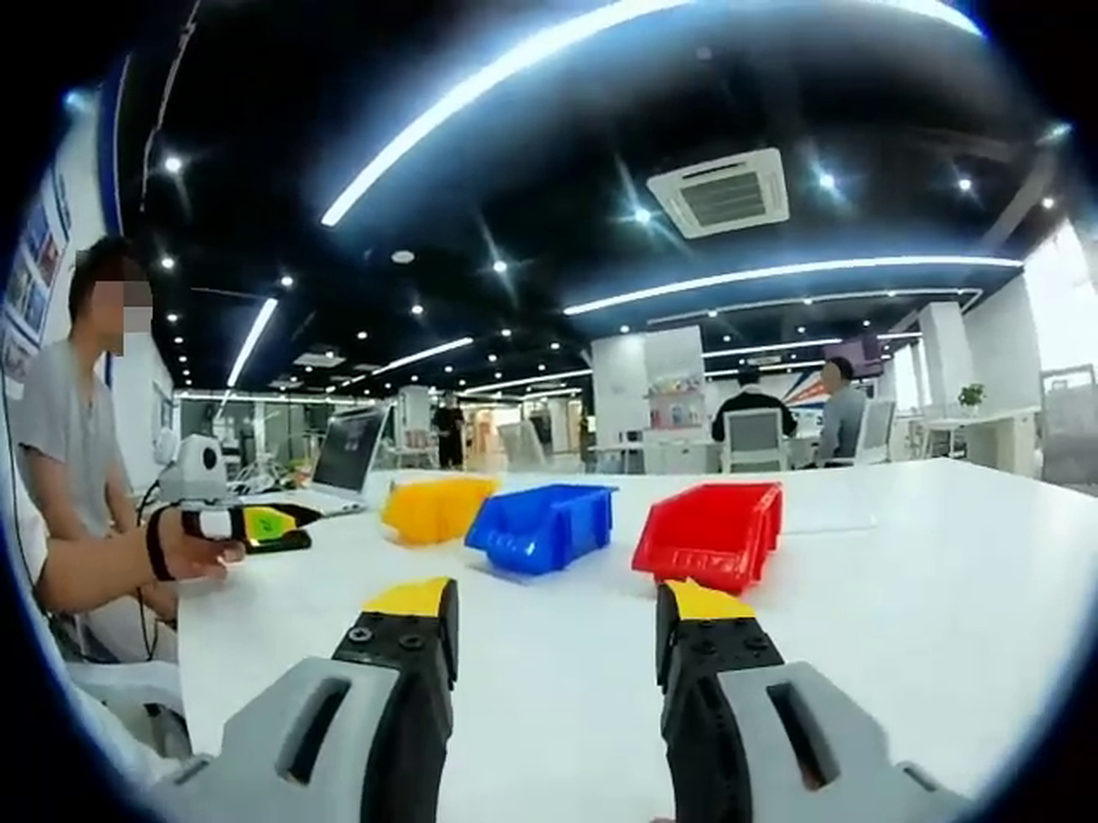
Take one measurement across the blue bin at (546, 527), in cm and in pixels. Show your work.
Actual size ~ 17.6 cm
Opposite edges: (470, 528), (611, 528)
Apparent size = 611 - 470 = 141 px
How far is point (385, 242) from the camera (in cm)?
279.6
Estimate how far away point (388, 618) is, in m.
0.074
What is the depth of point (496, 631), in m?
0.246
